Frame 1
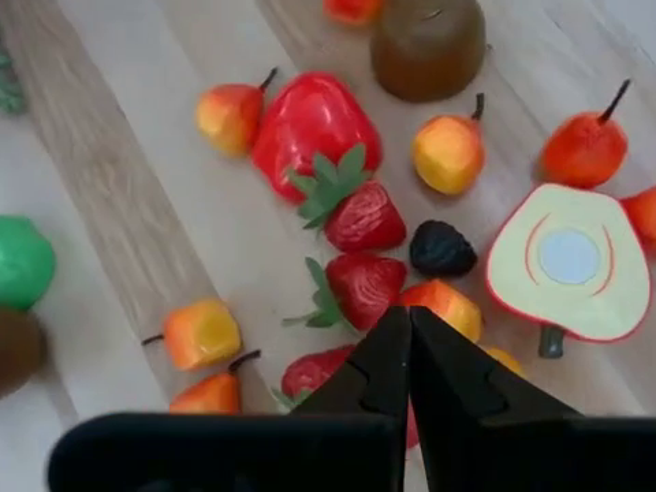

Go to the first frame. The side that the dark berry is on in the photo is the right.
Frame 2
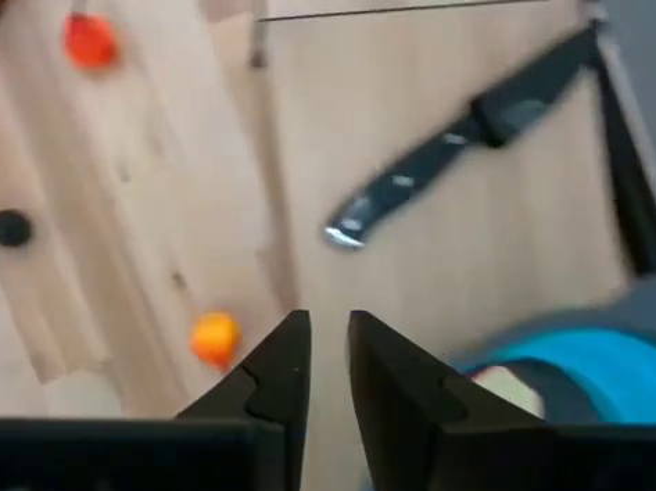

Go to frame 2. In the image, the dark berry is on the left.
